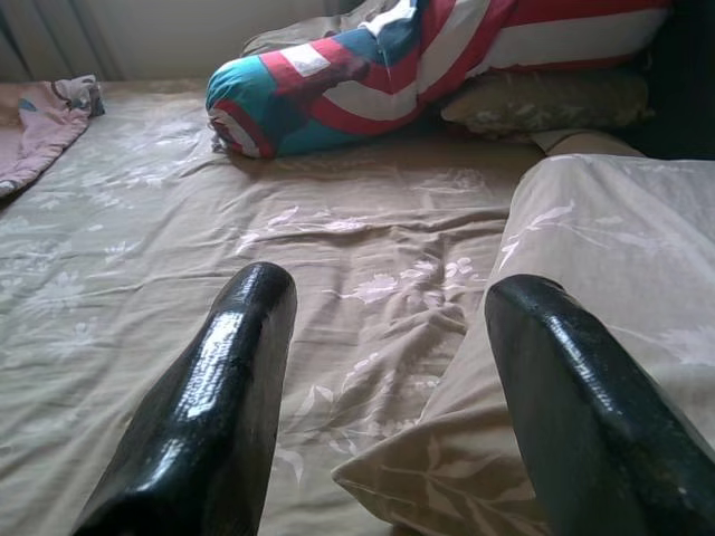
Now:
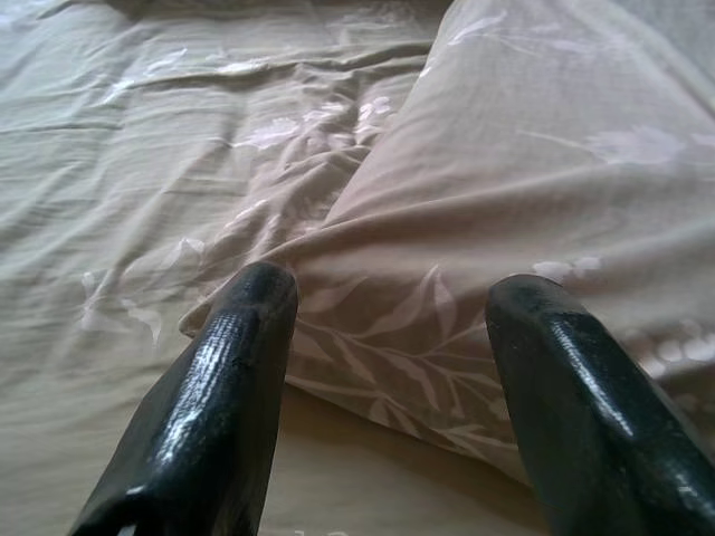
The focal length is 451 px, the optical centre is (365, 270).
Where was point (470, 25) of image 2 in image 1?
[545, 212]
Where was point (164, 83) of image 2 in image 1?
[284, 238]
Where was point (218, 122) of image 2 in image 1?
[329, 275]
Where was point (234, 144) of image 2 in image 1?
[342, 296]
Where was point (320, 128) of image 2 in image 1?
[416, 287]
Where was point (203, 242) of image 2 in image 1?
[332, 391]
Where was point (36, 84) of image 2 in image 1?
[182, 235]
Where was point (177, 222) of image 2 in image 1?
[306, 370]
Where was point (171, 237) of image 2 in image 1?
[302, 383]
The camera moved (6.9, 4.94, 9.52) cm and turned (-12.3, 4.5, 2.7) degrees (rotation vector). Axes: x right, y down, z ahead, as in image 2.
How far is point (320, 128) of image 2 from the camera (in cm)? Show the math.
In image 1: (416, 287)
Lens distortion: small
Corrected for the turn = (416, 287) rotated by (12.3, -4.5, -2.7) degrees = (379, 188)
Parallax in y = 188 - 128 = 60 px
Pixels from centre = 188 - 270 = -82 px
Depth = (focal length * move down - pixels from centre * move ahead) / parallax = (451 * 4.94 - (-82) * 9.52) / 60 = (2227.94 - (-780.64)) / 60 = 3008.58 / 60 = 50.1 cm
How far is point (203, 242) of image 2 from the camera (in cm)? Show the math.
In image 1: (332, 391)
Lens distortion: small
Corrected for the turn = (332, 391) rotated by (12.3, -4.5, -2.7) degrees = (301, 294)
Parallax in x = 301 - 203 = 98 px
Pixels from centre = 301 - 365 = -64 px
Depth = (focal length * move right - pixels from centre * move ahead) / parallax = (451 * 6.9 - (-64) * 9.52) / 98 = (3111.9 - (-609.28)) / 98 = 3721.18 / 98 = 38.0 cm
